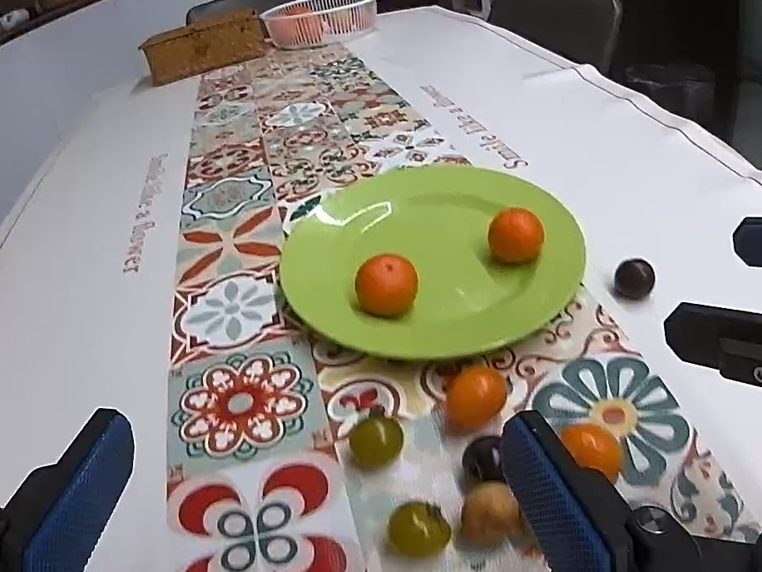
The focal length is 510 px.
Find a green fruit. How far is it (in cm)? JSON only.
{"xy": [417, 527], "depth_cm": 20.0}
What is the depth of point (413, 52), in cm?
82.5
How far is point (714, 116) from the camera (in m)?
1.18
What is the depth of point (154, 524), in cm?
24.8
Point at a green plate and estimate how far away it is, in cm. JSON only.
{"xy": [431, 216], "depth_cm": 41.0}
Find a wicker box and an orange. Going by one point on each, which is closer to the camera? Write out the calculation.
Wicker box: pixel (190, 50), depth ~ 98.0 cm
Orange: pixel (385, 279), depth ~ 31.5 cm
Compare the depths: 31.5 < 98.0
Closer: orange
